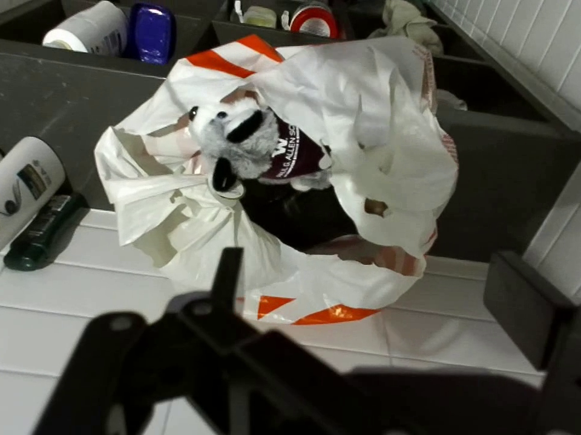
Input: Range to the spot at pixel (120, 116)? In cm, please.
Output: 53.7 cm
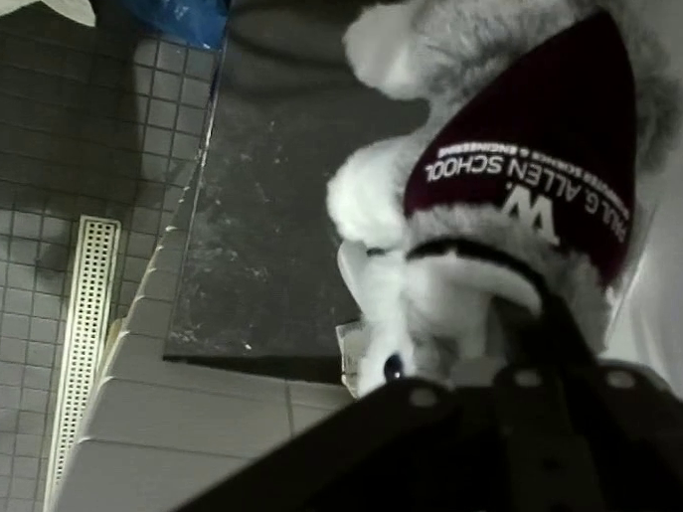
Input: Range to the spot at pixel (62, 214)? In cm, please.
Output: 137.7 cm
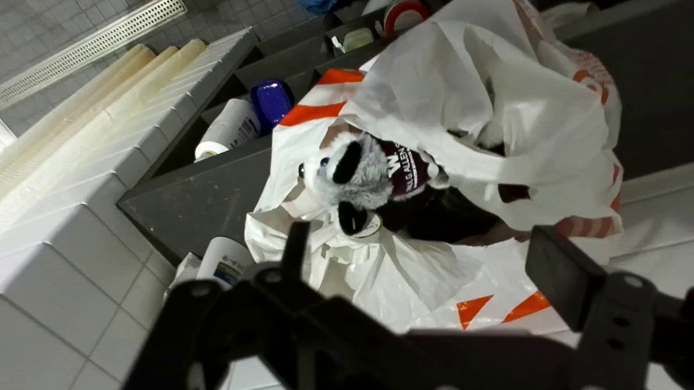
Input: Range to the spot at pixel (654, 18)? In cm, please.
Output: 39.7 cm
